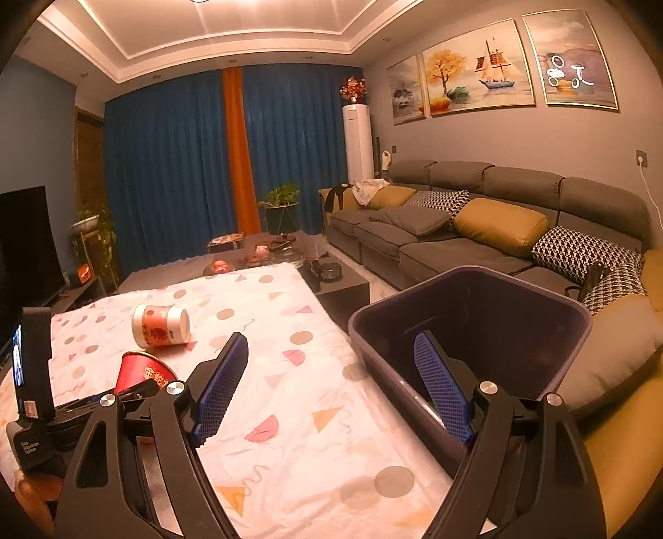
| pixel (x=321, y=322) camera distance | 14.4 in |
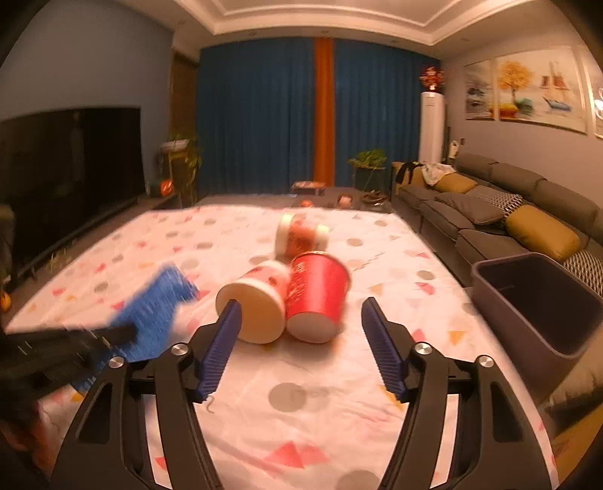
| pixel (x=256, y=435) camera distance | 5.2 in |
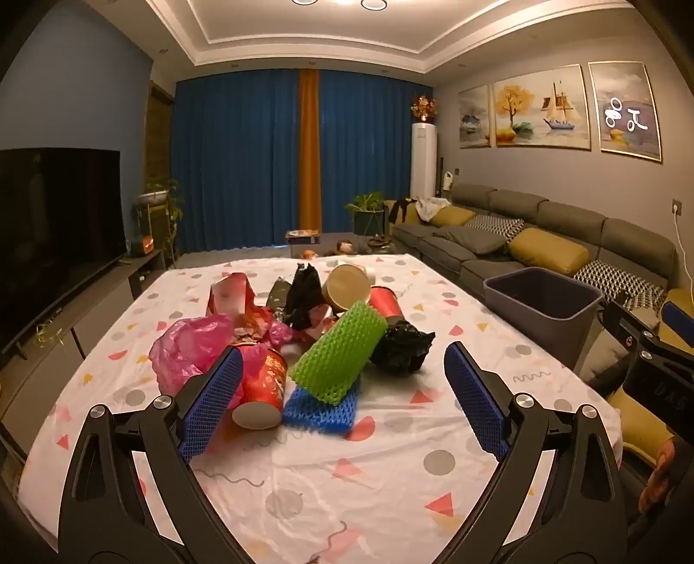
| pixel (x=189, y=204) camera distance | 112.4 in |
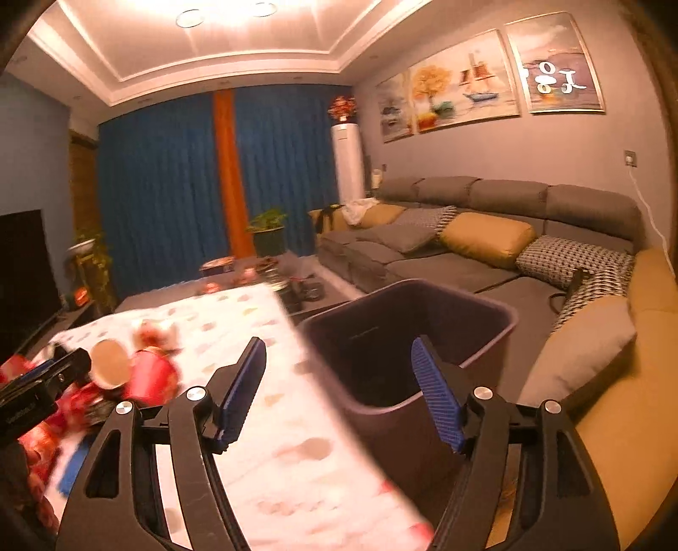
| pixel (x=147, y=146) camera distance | 89.9 in |
